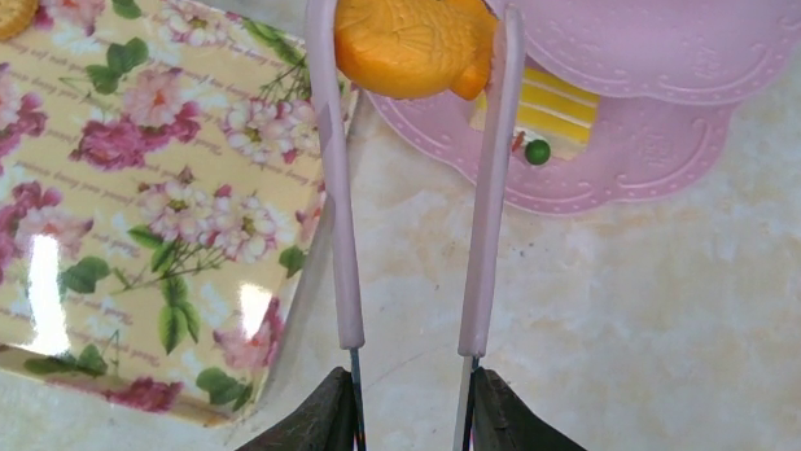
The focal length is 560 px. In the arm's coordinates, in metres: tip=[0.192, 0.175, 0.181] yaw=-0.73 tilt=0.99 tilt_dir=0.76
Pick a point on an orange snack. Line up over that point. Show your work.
Orange snack: at (412, 36)
Spot straight below the gripper: (389, 373)
Error right in the image: about -0.005 m (measured parallel to the ground, though from here the point appears right of the landing spot)
Error up in the image: about 0.081 m
Image right, in the arm's axes = (cos(yaw), sin(yaw)) = (cos(-0.73), sin(-0.73)) = (0.745, -0.667)
Image up, in the arm's axes = (-sin(yaw), cos(yaw)) = (0.667, 0.745)
Move = error right * image right + error up * image up = -0.005 * (0.745, -0.667) + 0.081 * (0.667, 0.745) = (0.050, 0.064) m
Goal = tip + move = (0.192, 0.175) + (0.050, 0.064) = (0.242, 0.239) m
Distance to move = sqrt(0.050^2 + 0.064^2) = 0.081 m
Lined up before moving (within 0.02 m)? 0.081 >= 0.02, so no
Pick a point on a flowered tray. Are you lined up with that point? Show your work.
Flowered tray: at (104, 185)
Spot straight below the gripper: (389, 373)
Error right in the image: about -0.153 m
Error up in the image: about 0.097 m
Image right, in the arm's axes = (cos(yaw), sin(yaw)) = (cos(-0.73), sin(-0.73)) = (0.745, -0.667)
Image up, in the arm's axes = (-sin(yaw), cos(yaw)) = (0.667, 0.745)
Move = error right * image right + error up * image up = -0.153 * (0.745, -0.667) + 0.097 * (0.667, 0.745) = (-0.049, 0.174) m
Goal = tip + move = (0.192, 0.175) + (-0.049, 0.174) = (0.143, 0.349) m
Distance to move = sqrt((-0.049)^2 + 0.174^2) = 0.181 m
Lined up (within 0.02 m)? 0.181 >= 0.02, so no
